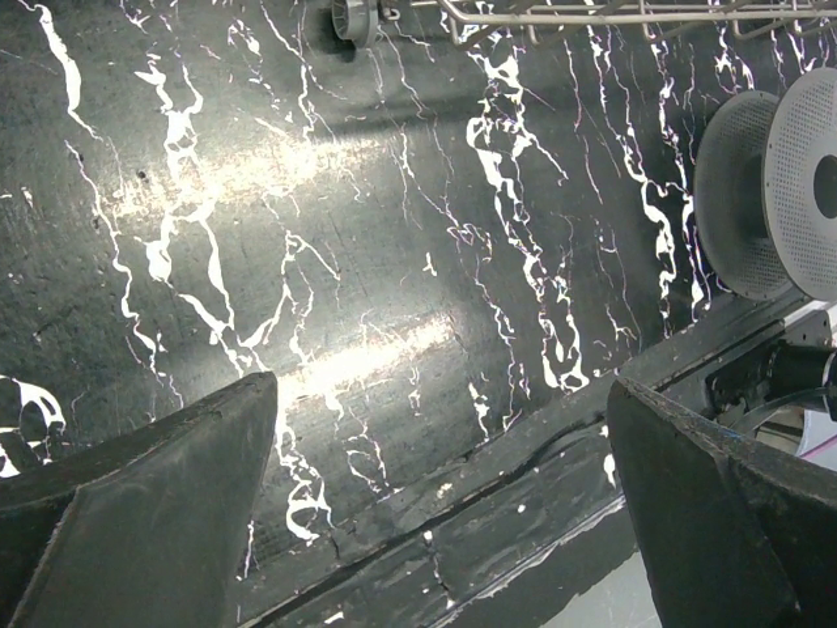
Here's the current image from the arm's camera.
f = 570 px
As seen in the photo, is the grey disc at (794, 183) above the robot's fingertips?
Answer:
yes
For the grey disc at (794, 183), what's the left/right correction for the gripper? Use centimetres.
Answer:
28.5 centimetres to the right
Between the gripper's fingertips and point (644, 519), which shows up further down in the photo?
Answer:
point (644, 519)
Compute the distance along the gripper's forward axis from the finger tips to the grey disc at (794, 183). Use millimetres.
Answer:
297 millimetres
